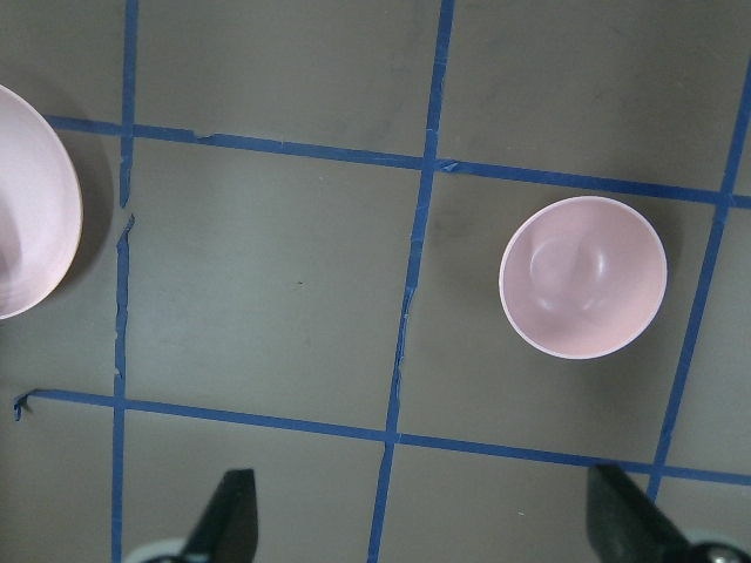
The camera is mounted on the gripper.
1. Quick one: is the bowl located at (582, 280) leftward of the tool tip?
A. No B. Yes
A
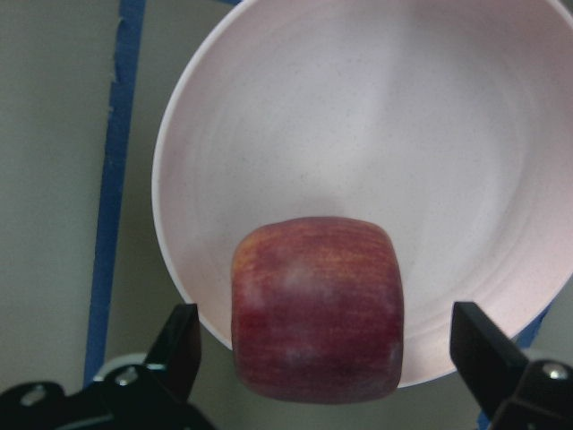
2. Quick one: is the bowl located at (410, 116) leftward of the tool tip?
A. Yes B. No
B
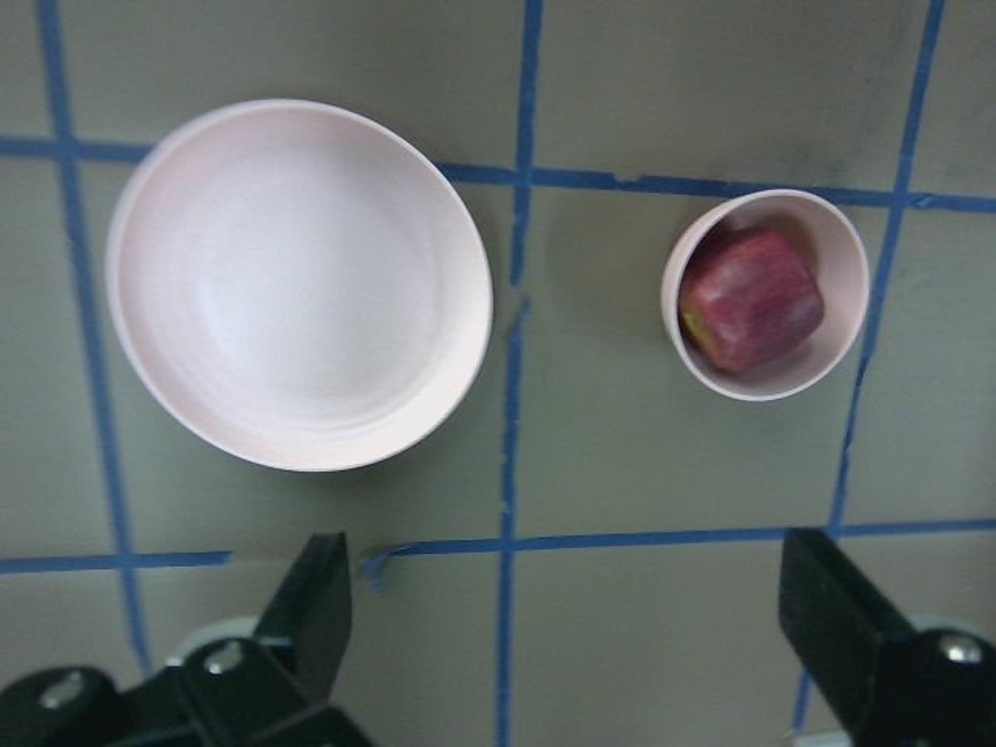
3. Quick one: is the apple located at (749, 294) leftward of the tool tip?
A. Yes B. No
B
